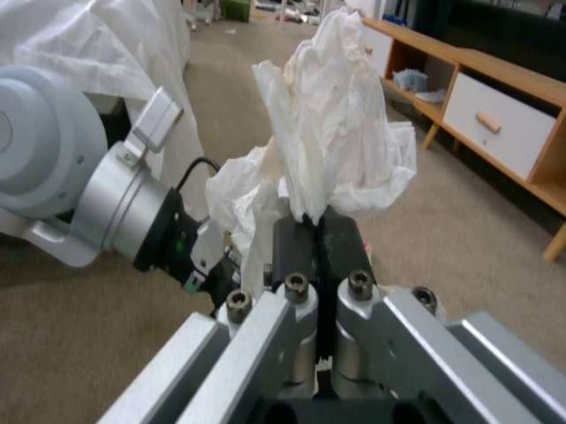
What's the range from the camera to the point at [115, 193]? 0.252 metres
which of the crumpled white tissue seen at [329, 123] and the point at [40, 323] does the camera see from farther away The point at [40, 323]
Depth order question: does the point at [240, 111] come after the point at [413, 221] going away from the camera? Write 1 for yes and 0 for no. 1
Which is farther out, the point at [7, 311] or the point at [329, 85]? The point at [7, 311]
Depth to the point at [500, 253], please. 1.035 metres
